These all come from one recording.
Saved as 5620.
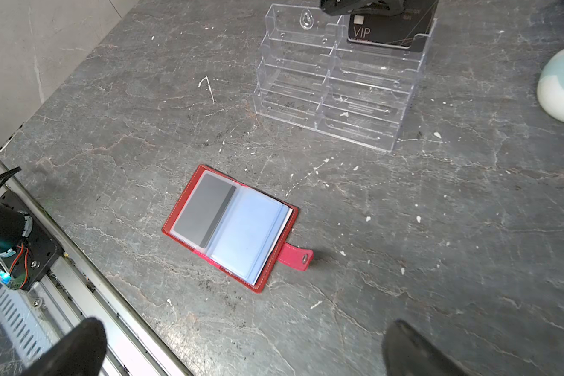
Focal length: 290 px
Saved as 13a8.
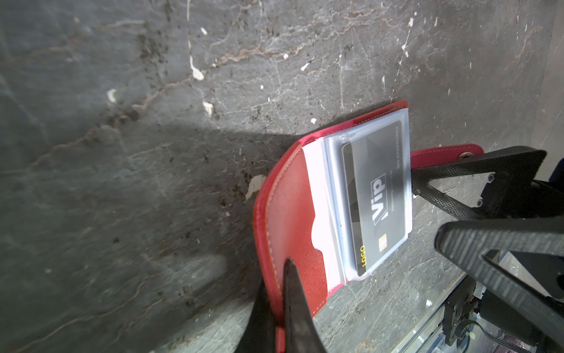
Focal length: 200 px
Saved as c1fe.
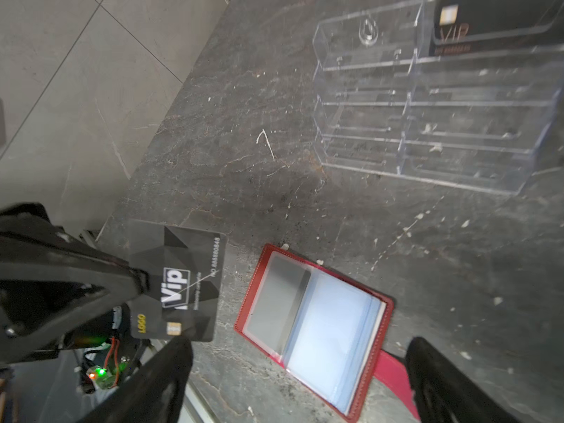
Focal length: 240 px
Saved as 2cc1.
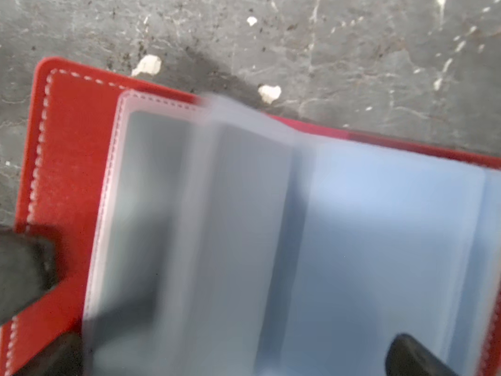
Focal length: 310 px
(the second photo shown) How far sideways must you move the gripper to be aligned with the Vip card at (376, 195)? Right: 0.062 metres
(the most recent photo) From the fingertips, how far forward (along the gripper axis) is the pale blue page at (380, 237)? 0.021 metres
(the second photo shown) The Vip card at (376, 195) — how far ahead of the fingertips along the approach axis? 0.043 metres
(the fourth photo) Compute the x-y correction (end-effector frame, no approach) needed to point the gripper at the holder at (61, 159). Left: 0.047 metres, then up: 0.050 metres
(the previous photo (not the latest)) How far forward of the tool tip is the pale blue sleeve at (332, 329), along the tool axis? 0.095 metres
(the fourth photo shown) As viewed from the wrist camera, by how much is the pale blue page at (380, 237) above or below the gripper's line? Up: 0.022 metres
